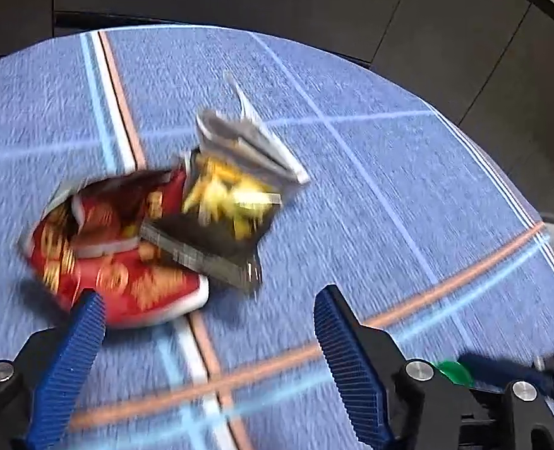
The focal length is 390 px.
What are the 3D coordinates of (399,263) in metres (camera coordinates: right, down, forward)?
(0.077, 0.024, 0.233)

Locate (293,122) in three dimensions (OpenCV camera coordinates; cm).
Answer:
(1.3, -7.5, 28.3)

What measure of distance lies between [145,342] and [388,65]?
32.11 inches

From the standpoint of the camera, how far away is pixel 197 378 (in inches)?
6.15

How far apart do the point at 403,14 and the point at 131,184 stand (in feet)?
2.472

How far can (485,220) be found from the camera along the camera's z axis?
28.9cm

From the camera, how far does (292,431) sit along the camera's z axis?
0.155 metres

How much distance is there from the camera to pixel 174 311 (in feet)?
0.490

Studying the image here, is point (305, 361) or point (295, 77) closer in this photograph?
point (305, 361)

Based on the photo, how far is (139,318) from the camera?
145mm

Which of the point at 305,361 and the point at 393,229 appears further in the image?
the point at 393,229

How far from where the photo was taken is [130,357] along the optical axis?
0.496 ft

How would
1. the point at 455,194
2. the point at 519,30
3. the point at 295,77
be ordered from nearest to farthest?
the point at 455,194
the point at 295,77
the point at 519,30

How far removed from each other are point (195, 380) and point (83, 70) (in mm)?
235

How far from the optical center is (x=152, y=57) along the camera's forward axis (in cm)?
28.5

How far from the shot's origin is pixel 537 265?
0.280 m

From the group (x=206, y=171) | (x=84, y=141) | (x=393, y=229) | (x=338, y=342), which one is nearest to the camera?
(x=338, y=342)

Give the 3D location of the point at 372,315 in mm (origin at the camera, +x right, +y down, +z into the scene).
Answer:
(53, 49, 205)

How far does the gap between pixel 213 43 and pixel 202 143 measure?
0.638ft

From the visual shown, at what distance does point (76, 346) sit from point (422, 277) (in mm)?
205

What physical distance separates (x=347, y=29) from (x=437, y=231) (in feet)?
1.976

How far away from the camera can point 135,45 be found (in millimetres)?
288

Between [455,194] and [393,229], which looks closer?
[393,229]
